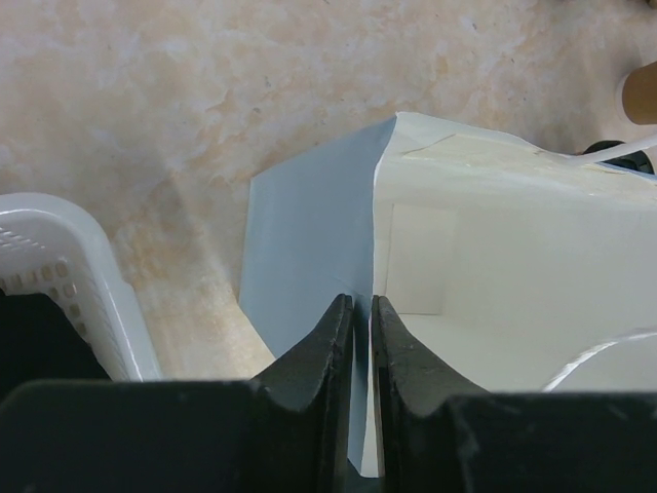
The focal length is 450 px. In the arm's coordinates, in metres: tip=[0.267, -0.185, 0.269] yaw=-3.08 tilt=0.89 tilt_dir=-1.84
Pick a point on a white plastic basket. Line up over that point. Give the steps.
White plastic basket: at (20, 238)
Spot straight below the gripper: (253, 256)
Error right in the image ≈ -0.150 m
Error up in the image ≈ 0.018 m
Image right, in the arm's axes = (cos(yaw), sin(yaw)) = (cos(-3.08), sin(-3.08)) = (-0.998, -0.062)
Image up, in the arm's axes = (-sin(yaw), cos(yaw)) = (0.062, -0.998)
Move = error right · image right + error up · image up = -0.150 · (-0.998, -0.062) + 0.018 · (0.062, -0.998) = (0.151, -0.009) m
New position = tip + move = (0.267, -0.185) + (0.151, -0.009) = (0.418, -0.194) m
Length of the move = √(0.151² + (-0.009)²) = 0.151 m
Lined up before the move (within 0.02 m)? 0.151 ≥ 0.02, so no
